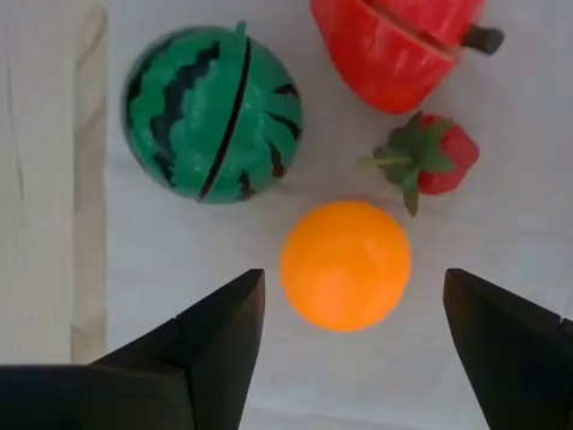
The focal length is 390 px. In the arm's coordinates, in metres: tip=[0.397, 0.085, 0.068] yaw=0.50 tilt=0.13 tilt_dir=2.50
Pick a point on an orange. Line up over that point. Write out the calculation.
Orange: pixel (346, 255)
Spot straight below the gripper: (358, 245)
Offset right in the image ≈ -0.004 m
Offset up in the image ≈ -0.003 m
Image right, in the arm's axes = (cos(yaw), sin(yaw)) = (cos(0.50), sin(0.50)) = (0.878, 0.479)
Image up, in the arm's axes = (-sin(yaw), cos(yaw)) = (-0.479, 0.878)
Move = offset right · image right + offset up · image up = -0.004 · (0.878, 0.479) + (-0.003) · (-0.479, 0.878) = (-0.002, -0.005) m
Target = tip + move = (0.397, 0.085) + (-0.002, -0.005) = (0.395, 0.080) m
Length of the move = √((-0.002)² + (-0.005)²) = 0.005 m
Lined up before the move (within 0.02 m)? 0.005 < 0.02, so yes
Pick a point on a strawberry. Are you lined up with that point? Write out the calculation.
Strawberry: pixel (426, 157)
Spot straight below the gripper: (358, 245)
Offset right in the image ≈ 0.025 m
Offset up in the image ≈ 0.032 m
Image right, in the arm's axes = (cos(yaw), sin(yaw)) = (cos(0.50), sin(0.50)) = (0.878, 0.479)
Image up, in the arm's axes = (-sin(yaw), cos(yaw)) = (-0.479, 0.878)
Move = offset right · image right + offset up · image up = 0.025 · (0.878, 0.479) + 0.032 · (-0.479, 0.878) = (0.007, 0.040) m
Target = tip + move = (0.397, 0.085) + (0.007, 0.040) = (0.404, 0.125) m
Length of the move = √(0.007² + 0.040²) = 0.041 m
Lined up (within 0.02 m)? 0.041 ≥ 0.02, so no
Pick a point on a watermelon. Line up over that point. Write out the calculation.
Watermelon: pixel (211, 100)
Spot straight below the gripper: (358, 245)
Offset right in the image ≈ -0.044 m
Offset up in the image ≈ 0.050 m
Image right, in the arm's axes = (cos(yaw), sin(yaw)) = (cos(0.50), sin(0.50)) = (0.878, 0.479)
Image up, in the arm's axes = (-sin(yaw), cos(yaw)) = (-0.479, 0.878)
Move = offset right · image right + offset up · image up = -0.044 · (0.878, 0.479) + 0.050 · (-0.479, 0.878) = (-0.063, 0.023) m
Target = tip + move = (0.397, 0.085) + (-0.063, 0.023) = (0.334, 0.108) m
Length of the move = √((-0.063)² + 0.023²) = 0.067 m
Lined up before the move (within 0.02 m)? 0.067 ≥ 0.02, so no
